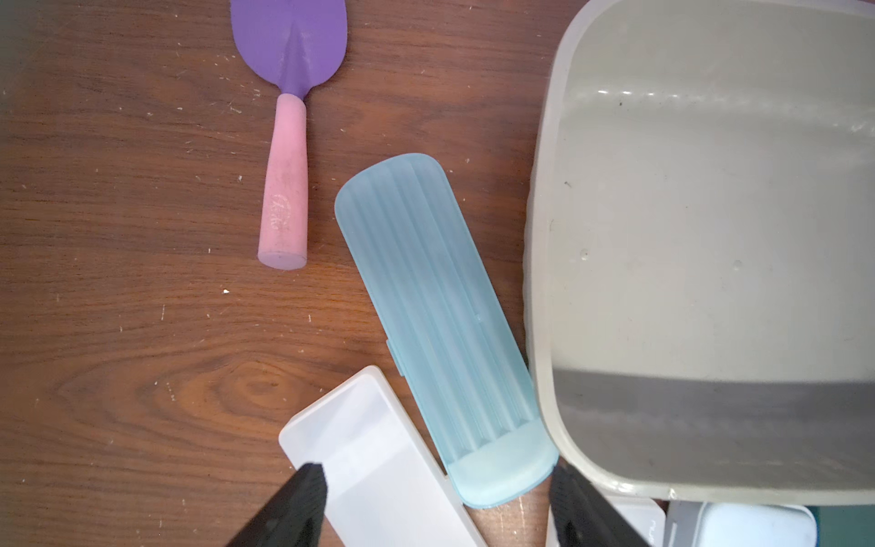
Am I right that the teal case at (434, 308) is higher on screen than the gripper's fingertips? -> Yes.
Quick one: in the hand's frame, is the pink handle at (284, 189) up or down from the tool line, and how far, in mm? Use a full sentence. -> In gripper coordinates, the vertical correction needed to align with the pink handle at (284, 189) is 55 mm up.
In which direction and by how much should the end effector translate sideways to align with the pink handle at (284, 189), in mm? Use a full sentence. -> The left/right displacement of the pink handle at (284, 189) relative to the tool tip is 92 mm to the left.
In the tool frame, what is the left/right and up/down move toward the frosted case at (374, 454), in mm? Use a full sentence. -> To center the frosted case at (374, 454) on the tool axis, the gripper moves 41 mm to the left and 90 mm down.
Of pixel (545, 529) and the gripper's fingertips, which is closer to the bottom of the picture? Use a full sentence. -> Pixel (545, 529) is nearer the bottom of the picture than the gripper's fingertips.
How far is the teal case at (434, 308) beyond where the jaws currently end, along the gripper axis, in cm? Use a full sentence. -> Looking down the gripper's axis, the fingertips are behind the teal case at (434, 308) by 12 cm.
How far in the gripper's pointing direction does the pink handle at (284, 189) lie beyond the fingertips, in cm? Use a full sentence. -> The axial distance from the jaws to the pink handle at (284, 189) is 13 cm.
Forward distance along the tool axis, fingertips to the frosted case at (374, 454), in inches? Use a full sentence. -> The approach-axis offset between the TCP and the frosted case at (374, 454) is 3 in.
